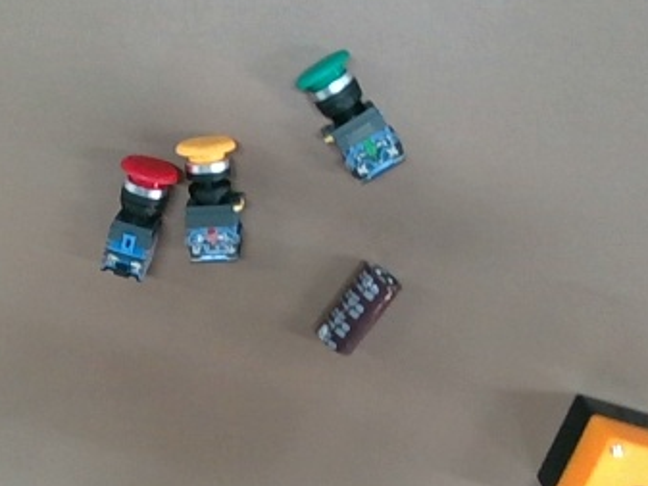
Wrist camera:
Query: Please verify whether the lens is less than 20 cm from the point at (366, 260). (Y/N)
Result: N
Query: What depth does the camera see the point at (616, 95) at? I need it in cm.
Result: 49.7
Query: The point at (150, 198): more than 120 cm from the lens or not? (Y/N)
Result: N
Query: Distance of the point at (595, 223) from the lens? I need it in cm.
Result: 52.1
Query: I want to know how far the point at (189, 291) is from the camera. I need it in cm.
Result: 52.7
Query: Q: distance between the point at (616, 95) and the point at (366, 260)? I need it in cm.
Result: 18.9
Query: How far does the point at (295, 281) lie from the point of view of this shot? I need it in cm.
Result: 52.7
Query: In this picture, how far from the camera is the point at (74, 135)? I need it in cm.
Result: 49.2
